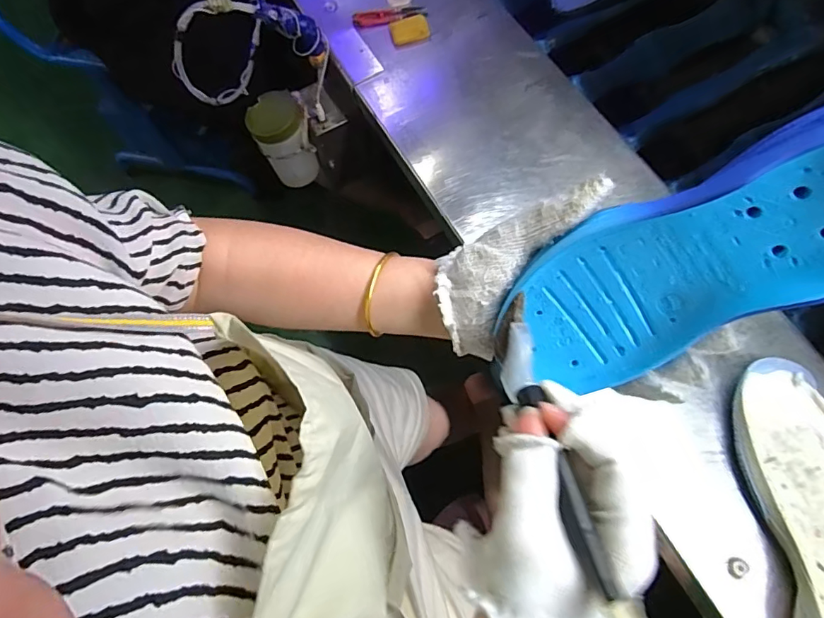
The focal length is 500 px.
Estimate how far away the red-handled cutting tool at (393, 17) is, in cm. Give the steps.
Opposite edges: (352, 21), (426, 11)
Actual span across the line of sight ~ 10.3 cm
Span in pixels = sqrt((426 - 352)**2 + (21 - 11)**2) = 75 px
Distance from the camera = focal length * actual span / span in pixels = 500 * 10.3 / 75 = 68.7 cm
